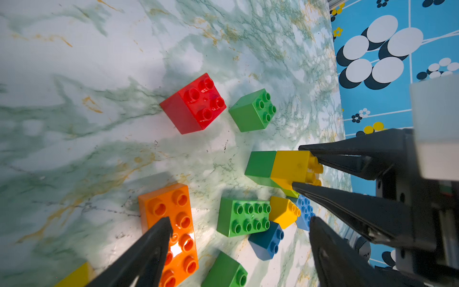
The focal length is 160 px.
(1) what in-plane offset gets the end effector aligned with the blue brick located at (265,240) in the wrist cam view
Tell me briefly.
Solution: That's 33 millimeters to the right and 98 millimeters down.
(2) Camera-to-yellow brick located at (284,214) range? Tell me briefly.
Solution: Somewhere near 211 millimeters.
(3) What about the green square brick located at (227,274), within 60 millimeters of the jaw tips? Return a boolean.
Solution: False
(4) The blue brick located at (265,240) — how far ahead of the fingertips along the approach axis? Tell me briefly.
Solution: Estimated 52 millimeters.
